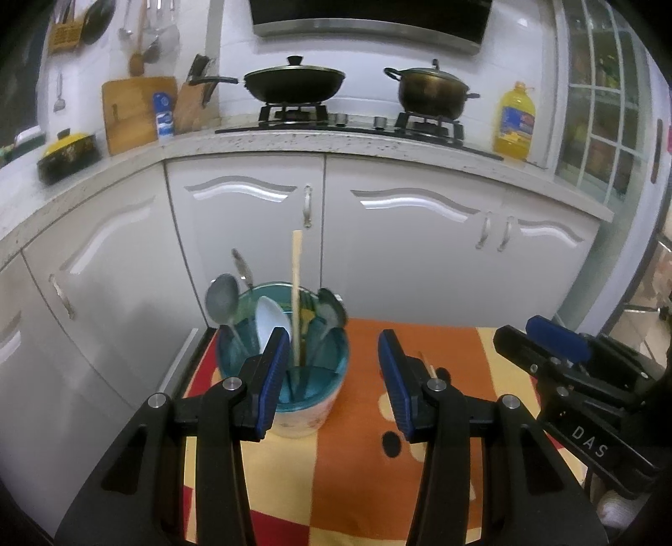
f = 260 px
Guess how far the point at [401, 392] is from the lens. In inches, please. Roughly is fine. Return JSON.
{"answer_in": 3}
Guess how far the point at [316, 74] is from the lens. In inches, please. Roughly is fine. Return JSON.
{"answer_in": 22}
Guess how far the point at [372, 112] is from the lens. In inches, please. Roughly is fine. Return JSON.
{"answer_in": 36}
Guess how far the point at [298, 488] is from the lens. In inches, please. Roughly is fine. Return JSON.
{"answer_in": 8}
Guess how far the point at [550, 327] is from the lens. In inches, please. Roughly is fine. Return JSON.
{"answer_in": 5}
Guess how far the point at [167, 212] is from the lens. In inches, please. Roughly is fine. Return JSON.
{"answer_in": 24}
